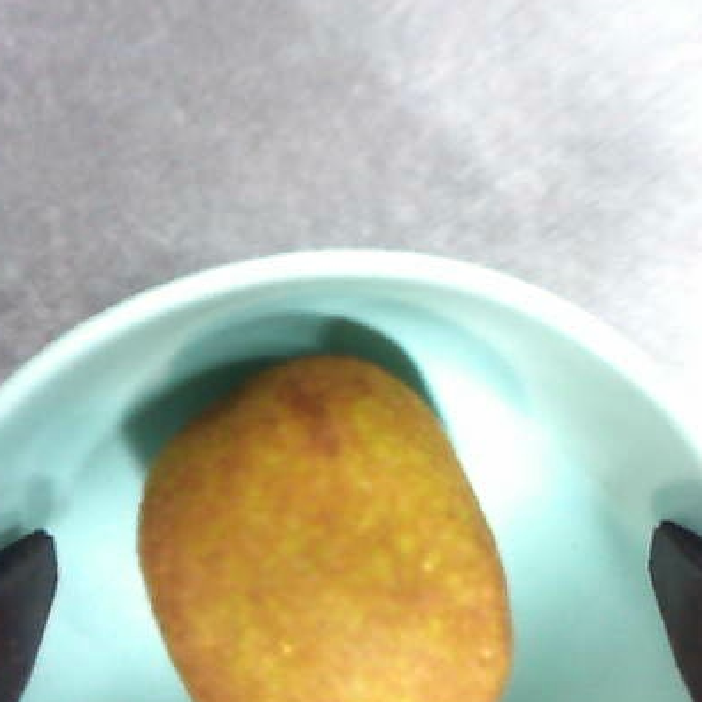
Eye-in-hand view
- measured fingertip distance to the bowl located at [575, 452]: 5.4 centimeters.
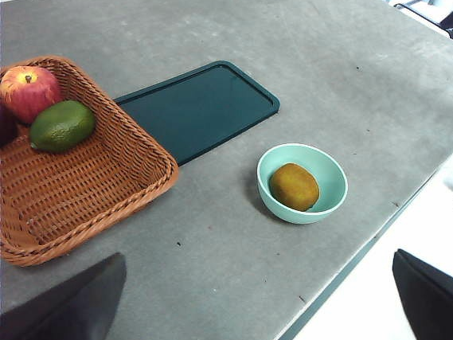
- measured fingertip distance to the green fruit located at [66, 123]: 41.2 centimeters.
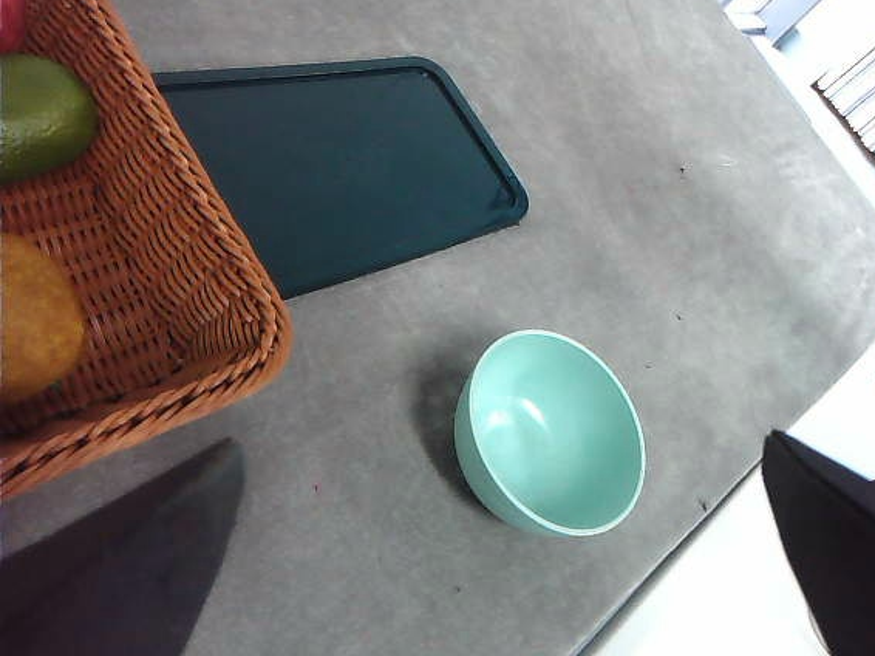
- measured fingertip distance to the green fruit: 30.9 centimeters.
